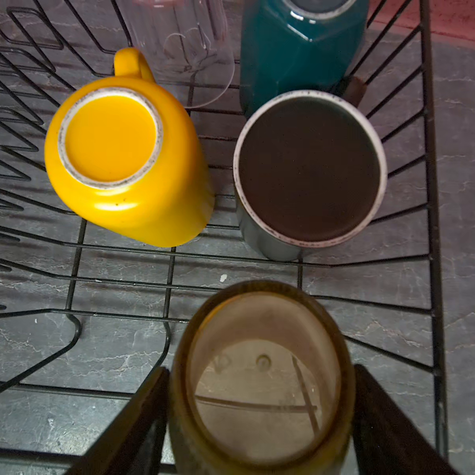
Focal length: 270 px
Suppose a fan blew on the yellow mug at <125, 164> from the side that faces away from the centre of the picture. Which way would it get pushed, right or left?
right
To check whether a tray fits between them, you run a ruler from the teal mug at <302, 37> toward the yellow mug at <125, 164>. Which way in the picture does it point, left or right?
left
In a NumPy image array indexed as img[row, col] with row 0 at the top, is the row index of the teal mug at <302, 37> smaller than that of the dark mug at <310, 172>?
yes
